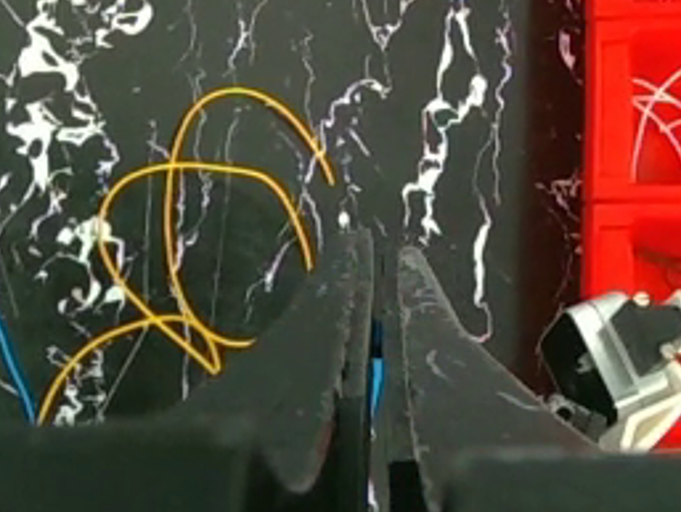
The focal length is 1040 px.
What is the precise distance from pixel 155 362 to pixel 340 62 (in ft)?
0.635

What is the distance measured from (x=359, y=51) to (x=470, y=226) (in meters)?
0.119

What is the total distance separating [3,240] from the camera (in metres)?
0.454

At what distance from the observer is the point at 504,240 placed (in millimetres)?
608

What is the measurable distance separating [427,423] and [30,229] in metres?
0.404

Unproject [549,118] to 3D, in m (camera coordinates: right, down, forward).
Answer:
(0.133, -0.088, 0.645)

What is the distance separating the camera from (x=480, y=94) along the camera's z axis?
2.020 ft

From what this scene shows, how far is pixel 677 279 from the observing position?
26.57 inches

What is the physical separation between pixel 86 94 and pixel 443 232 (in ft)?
0.699

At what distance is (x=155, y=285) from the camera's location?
48.7 centimetres

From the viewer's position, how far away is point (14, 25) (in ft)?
1.538

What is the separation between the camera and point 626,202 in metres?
0.599

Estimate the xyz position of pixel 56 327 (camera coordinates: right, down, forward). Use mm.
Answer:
(-122, 30, 461)

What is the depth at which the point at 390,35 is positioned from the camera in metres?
0.586

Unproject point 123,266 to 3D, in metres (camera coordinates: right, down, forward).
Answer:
(-0.099, 0.004, 0.481)

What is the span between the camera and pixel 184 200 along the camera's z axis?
0.502 metres

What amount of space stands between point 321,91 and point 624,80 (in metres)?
0.199
